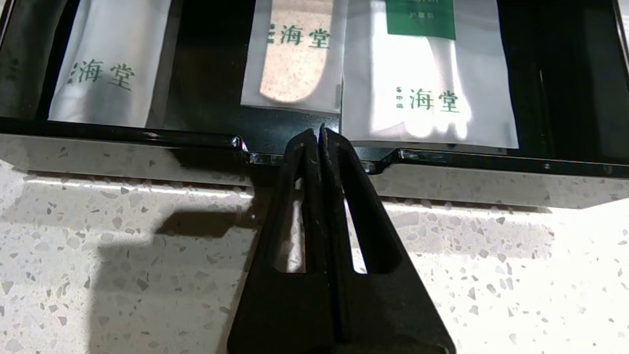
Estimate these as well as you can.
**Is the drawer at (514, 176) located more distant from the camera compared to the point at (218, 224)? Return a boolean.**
False

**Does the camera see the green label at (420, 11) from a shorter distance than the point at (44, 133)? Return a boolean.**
False

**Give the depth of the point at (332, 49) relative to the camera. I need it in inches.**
The depth is 6.6 in.

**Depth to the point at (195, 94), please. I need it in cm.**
I'd estimate 16.4 cm.

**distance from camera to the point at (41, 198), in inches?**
About 6.2 in.

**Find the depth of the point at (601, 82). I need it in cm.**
15.5 cm.

